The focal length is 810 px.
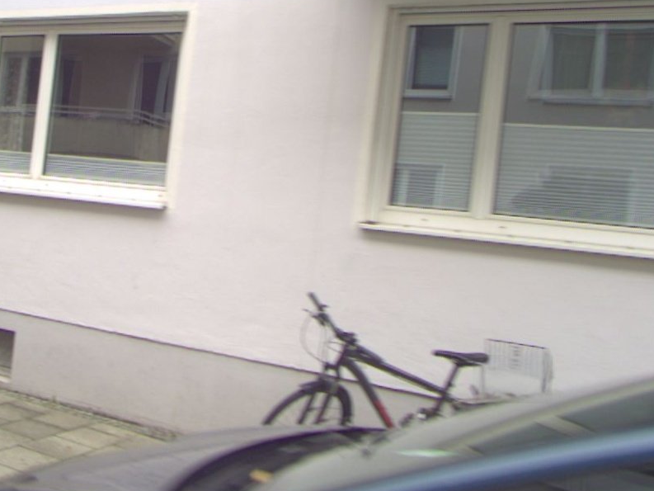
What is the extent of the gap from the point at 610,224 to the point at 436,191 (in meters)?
0.96

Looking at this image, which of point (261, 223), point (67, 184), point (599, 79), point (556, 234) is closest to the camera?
point (556, 234)

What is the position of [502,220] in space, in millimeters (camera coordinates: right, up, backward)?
(1005, 144, -5163)

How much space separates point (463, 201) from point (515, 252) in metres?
0.46

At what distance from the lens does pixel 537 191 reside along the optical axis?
5130 millimetres

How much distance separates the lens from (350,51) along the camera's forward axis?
533cm

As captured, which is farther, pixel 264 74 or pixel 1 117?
pixel 1 117

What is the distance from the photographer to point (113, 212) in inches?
230

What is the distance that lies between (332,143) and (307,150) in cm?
17

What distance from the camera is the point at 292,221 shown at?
5.39 meters

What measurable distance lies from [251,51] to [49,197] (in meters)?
1.90

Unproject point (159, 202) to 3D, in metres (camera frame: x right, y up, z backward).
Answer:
(-1.22, 0.31, -5.89)

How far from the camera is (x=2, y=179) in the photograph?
20.6ft

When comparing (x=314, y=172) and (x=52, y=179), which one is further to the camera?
(x=52, y=179)

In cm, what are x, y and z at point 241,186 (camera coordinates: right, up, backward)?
(-58, 39, -552)

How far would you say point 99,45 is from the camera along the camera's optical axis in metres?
8.03

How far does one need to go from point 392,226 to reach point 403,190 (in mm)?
291

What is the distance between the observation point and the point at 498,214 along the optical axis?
5161 mm

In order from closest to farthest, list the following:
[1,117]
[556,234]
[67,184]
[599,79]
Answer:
[556,234] → [67,184] → [1,117] → [599,79]

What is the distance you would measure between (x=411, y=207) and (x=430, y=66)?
6.35 feet

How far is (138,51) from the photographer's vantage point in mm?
8152

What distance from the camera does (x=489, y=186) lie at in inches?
204

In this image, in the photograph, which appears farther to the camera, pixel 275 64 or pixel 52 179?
pixel 52 179
